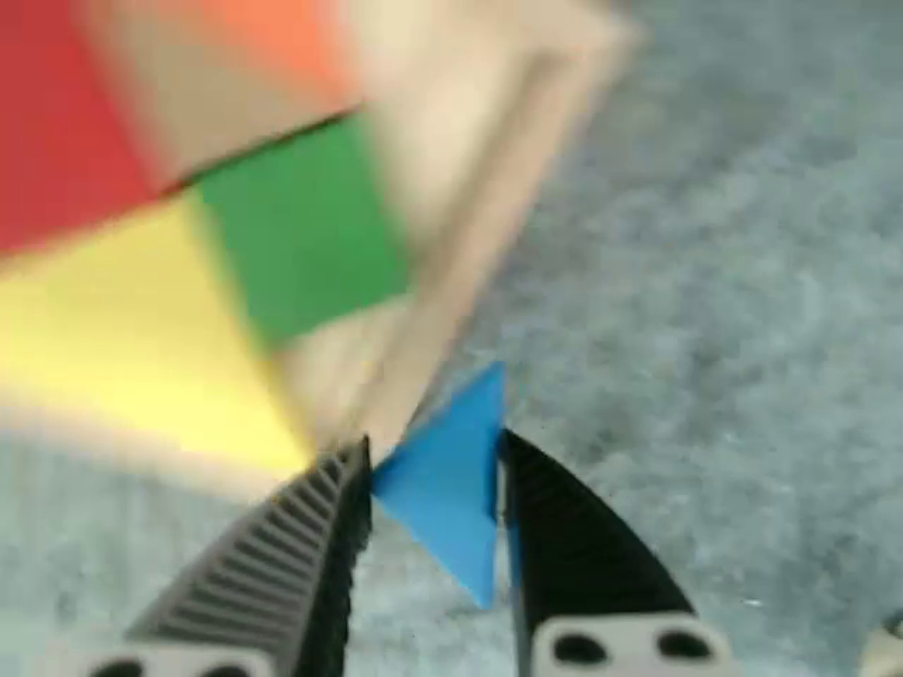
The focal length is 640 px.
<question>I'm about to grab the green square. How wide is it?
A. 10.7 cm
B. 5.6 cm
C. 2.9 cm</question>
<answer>C</answer>
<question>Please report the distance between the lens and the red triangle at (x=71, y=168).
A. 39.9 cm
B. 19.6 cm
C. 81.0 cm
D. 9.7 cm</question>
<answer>D</answer>
